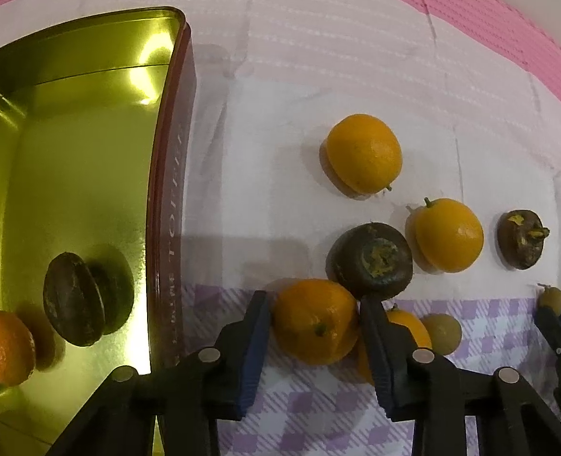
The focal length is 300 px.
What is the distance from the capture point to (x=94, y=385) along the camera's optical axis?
118 millimetres

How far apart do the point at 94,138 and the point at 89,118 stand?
0.016 m

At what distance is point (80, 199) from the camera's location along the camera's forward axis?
0.132 meters

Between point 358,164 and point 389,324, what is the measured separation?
7.2 centimetres

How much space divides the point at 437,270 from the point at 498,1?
39.3 cm

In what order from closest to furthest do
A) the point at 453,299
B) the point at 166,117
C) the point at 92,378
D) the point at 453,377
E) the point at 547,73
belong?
the point at 453,377 < the point at 166,117 < the point at 92,378 < the point at 453,299 < the point at 547,73

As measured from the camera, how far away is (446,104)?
0.173 meters

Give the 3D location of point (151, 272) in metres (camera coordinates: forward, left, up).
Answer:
(0.088, 0.042, -0.014)

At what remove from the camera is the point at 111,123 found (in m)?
0.139

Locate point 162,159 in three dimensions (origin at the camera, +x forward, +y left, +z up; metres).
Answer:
(0.097, 0.042, 0.024)

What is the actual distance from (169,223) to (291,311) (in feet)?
0.198

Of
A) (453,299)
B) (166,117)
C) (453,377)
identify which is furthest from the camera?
(453,299)

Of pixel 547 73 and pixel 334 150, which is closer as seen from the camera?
pixel 334 150

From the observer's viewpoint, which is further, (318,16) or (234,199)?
(318,16)

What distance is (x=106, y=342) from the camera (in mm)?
124

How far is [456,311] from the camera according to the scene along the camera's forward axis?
15.1cm

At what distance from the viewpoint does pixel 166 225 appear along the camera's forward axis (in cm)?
10.5

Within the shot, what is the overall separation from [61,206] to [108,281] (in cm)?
5.1

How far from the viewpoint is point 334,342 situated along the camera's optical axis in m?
0.112

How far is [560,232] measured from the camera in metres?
0.175

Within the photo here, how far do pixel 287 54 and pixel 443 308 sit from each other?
0.598 ft

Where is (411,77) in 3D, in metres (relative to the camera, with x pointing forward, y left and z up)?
(0.172, -0.089, 0.106)

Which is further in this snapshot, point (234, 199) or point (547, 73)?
point (547, 73)
